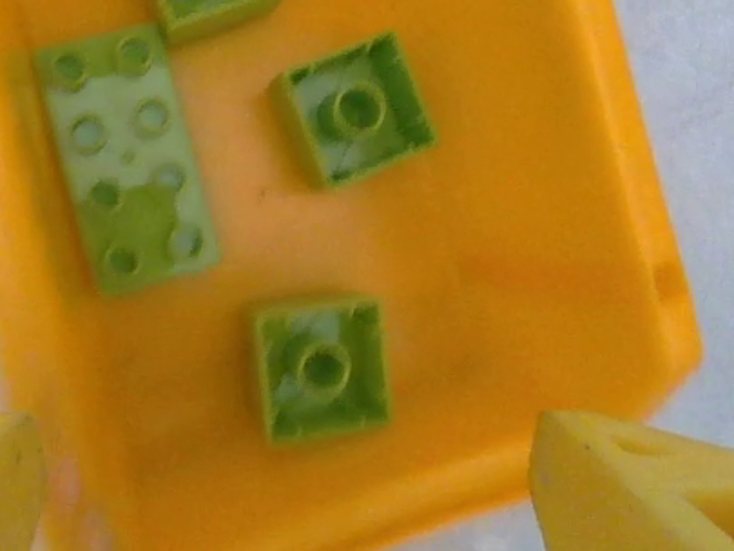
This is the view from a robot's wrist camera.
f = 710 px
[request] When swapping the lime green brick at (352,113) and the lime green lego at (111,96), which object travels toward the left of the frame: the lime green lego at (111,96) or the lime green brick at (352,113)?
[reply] The lime green brick.
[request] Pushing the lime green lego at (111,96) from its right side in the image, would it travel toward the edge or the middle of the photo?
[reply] The edge.
